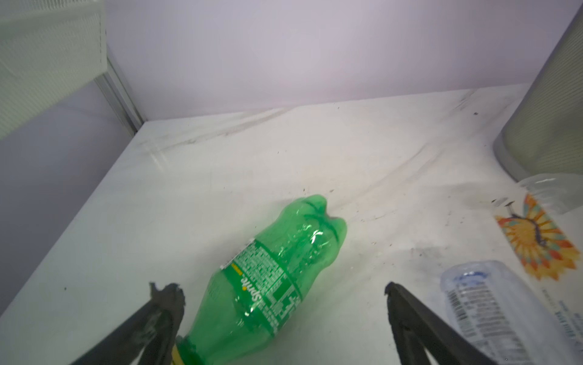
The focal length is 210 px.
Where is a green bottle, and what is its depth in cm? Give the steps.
Location: (258, 288)
Edges: (230, 261), (292, 311)
Apparent size = √((292 − 230)² + (311 − 261)²) = 80 px
Physical size ≈ 5.6 cm
Depth = focal length × physical size / apparent size = 210 × 5.6 / 80 = 14.7 cm
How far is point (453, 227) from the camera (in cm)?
21.4
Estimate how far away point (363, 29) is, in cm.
37.0
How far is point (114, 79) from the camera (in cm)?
35.8
